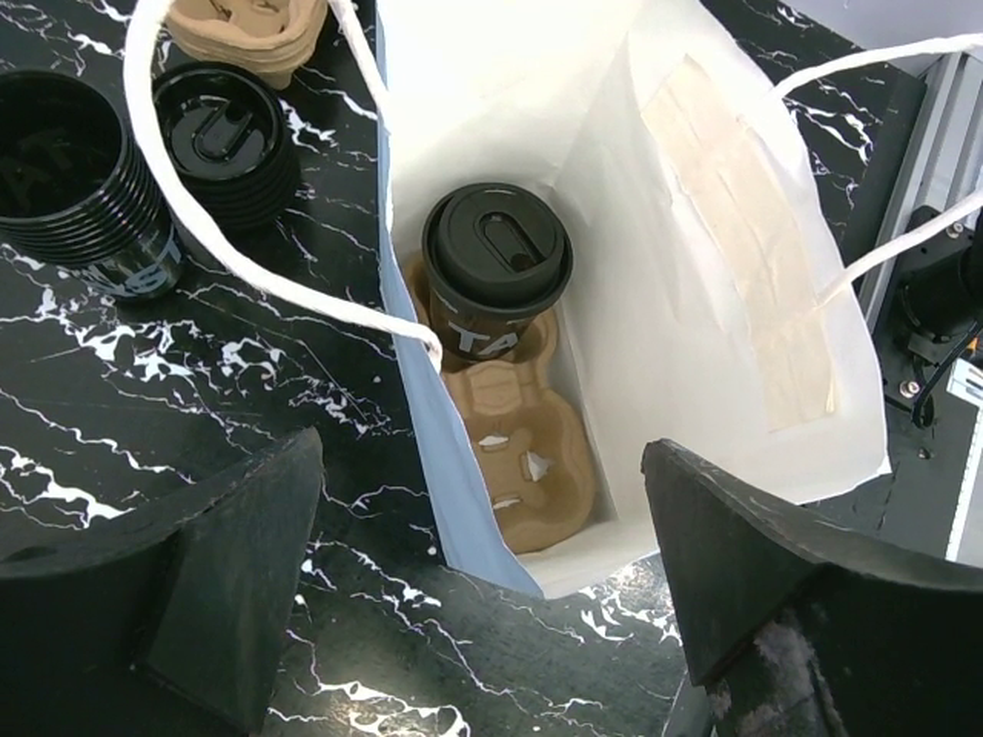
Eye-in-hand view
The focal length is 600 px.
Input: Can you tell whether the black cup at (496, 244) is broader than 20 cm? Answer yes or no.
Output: no
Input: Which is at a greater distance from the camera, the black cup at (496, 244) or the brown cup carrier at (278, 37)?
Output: the brown cup carrier
